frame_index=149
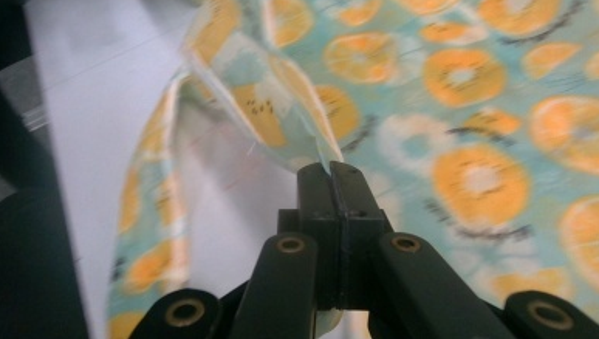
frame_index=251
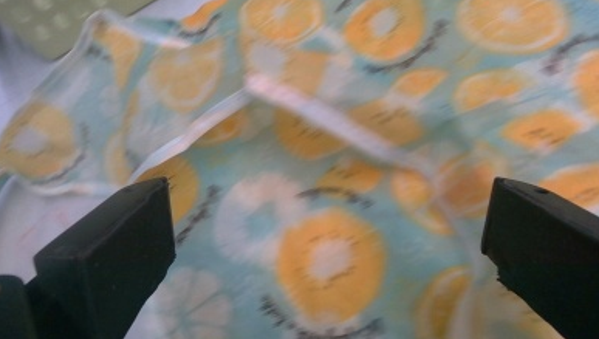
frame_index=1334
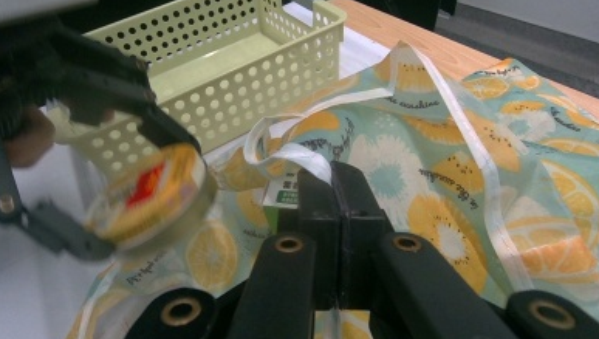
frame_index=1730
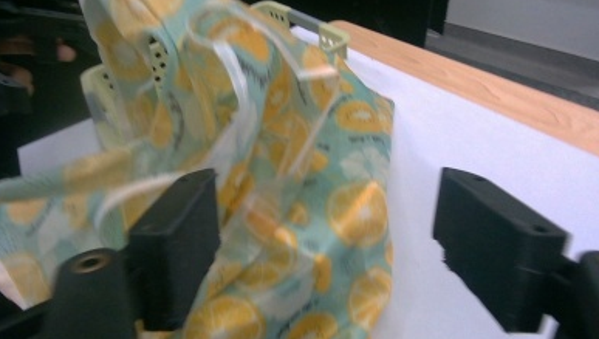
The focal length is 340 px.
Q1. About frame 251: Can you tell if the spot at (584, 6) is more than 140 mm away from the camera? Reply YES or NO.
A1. YES

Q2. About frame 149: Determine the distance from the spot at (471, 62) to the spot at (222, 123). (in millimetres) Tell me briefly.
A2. Looks like 163 mm.

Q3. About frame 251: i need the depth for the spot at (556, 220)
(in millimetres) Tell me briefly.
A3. Around 71 mm.

